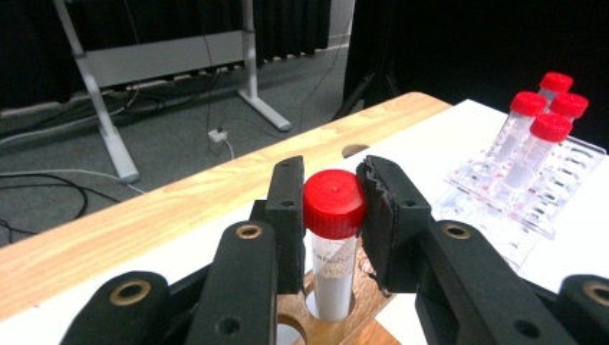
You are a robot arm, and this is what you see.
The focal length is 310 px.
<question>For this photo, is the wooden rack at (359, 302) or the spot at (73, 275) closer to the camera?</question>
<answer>the wooden rack at (359, 302)</answer>
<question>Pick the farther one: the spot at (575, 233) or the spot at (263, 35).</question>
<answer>the spot at (263, 35)</answer>
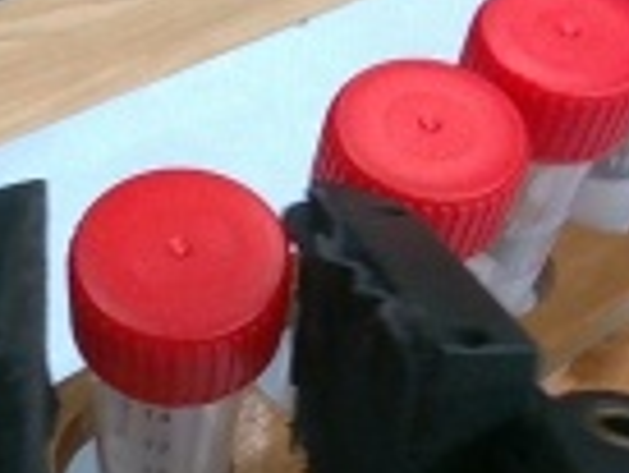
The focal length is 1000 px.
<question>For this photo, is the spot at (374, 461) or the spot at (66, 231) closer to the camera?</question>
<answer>the spot at (374, 461)</answer>
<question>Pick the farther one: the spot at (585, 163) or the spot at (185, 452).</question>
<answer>the spot at (585, 163)</answer>
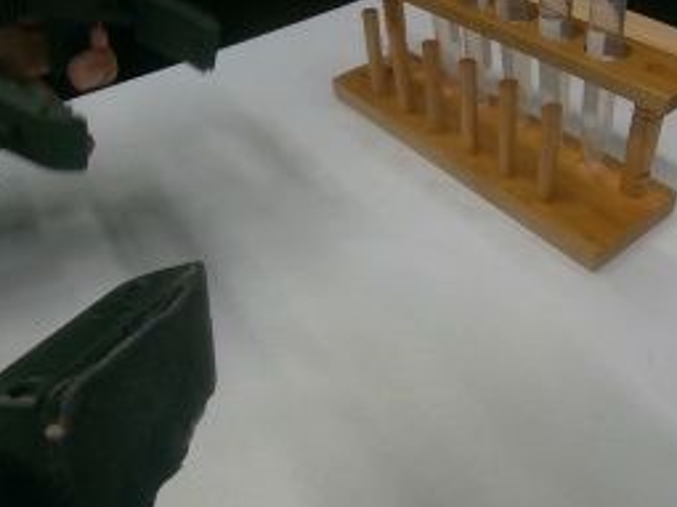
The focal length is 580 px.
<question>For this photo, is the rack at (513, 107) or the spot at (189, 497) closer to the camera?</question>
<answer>the spot at (189, 497)</answer>
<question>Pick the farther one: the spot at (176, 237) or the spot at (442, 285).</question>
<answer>the spot at (176, 237)</answer>
